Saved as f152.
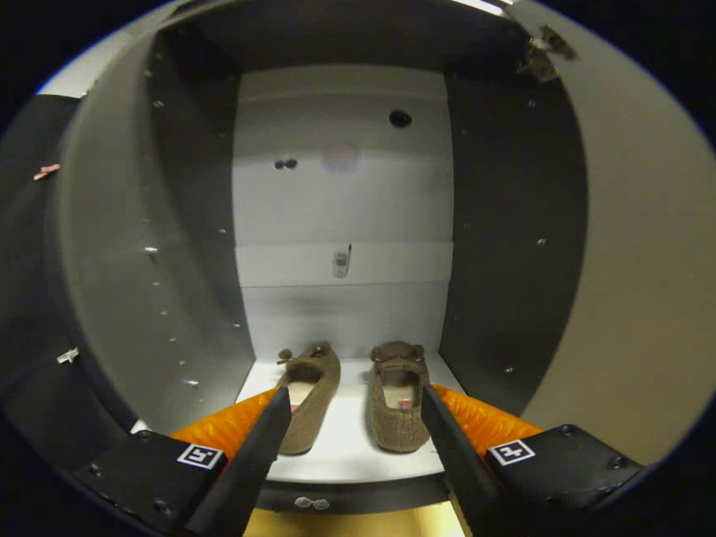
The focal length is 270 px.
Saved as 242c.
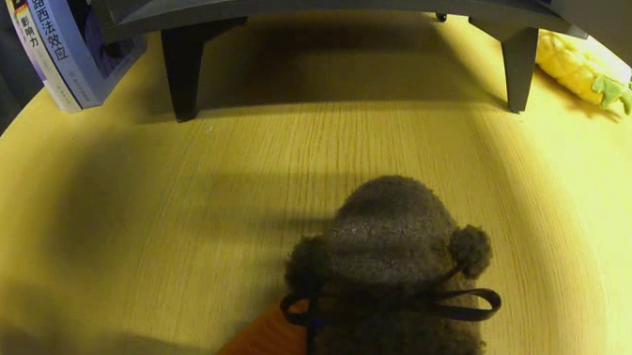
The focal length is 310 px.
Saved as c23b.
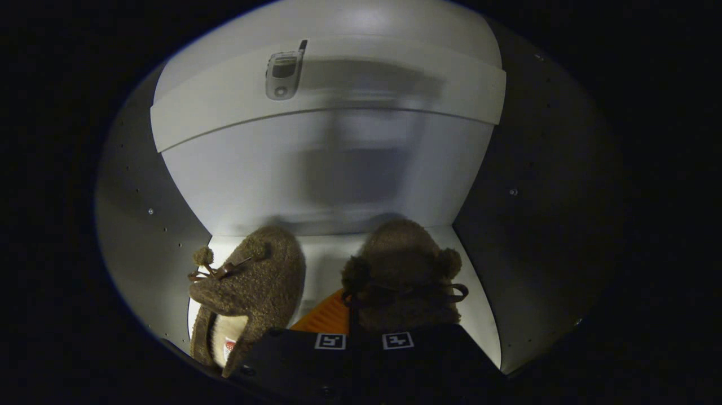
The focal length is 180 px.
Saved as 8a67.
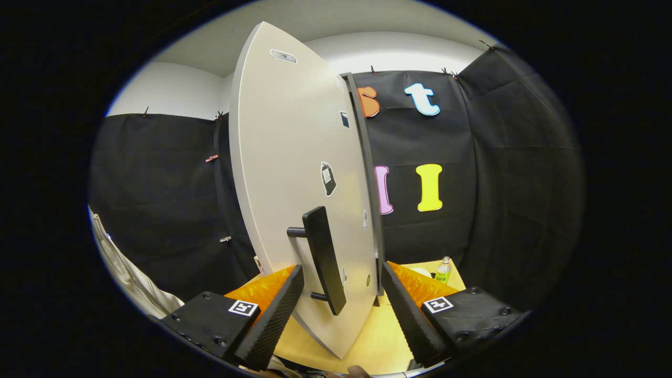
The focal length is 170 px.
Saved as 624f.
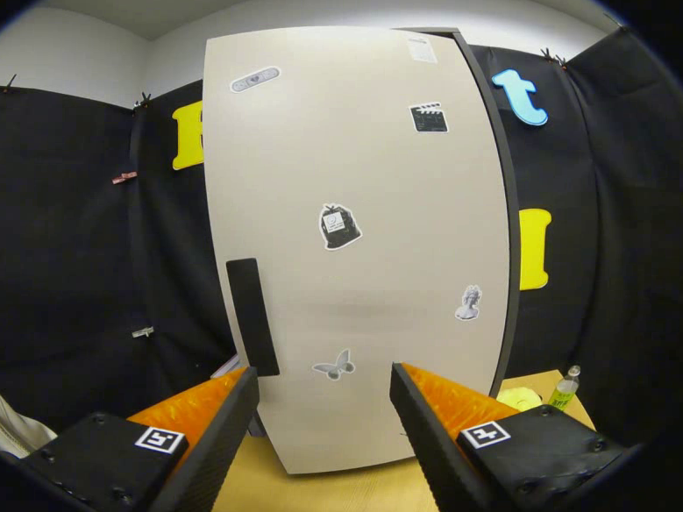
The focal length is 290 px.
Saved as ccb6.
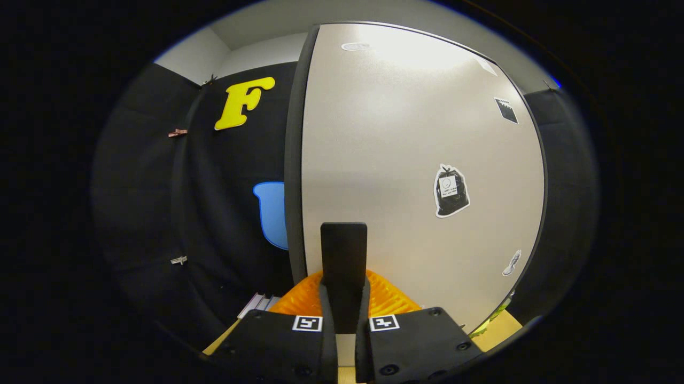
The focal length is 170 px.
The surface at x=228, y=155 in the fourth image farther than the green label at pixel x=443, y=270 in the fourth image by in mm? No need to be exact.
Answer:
approximately 467 millimetres
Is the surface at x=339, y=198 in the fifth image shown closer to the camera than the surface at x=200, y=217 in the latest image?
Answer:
yes
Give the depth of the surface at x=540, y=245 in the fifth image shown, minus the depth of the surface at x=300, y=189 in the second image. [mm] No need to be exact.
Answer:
521 millimetres
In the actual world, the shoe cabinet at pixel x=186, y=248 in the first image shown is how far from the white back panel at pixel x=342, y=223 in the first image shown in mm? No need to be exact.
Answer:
approximately 221 millimetres
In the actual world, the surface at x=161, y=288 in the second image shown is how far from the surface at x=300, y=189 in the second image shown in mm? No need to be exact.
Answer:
approximately 111 millimetres
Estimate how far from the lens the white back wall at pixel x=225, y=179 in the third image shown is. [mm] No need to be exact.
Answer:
approximately 133 millimetres
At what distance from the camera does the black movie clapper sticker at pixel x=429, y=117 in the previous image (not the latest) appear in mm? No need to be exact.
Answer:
approximately 263 millimetres
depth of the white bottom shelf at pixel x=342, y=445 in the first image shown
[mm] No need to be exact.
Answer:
approximately 264 millimetres
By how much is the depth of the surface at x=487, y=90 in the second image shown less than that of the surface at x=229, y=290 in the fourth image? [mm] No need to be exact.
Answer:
589 millimetres
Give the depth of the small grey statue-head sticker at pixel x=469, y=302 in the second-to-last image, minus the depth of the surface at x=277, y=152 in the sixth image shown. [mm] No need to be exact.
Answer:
-245 millimetres
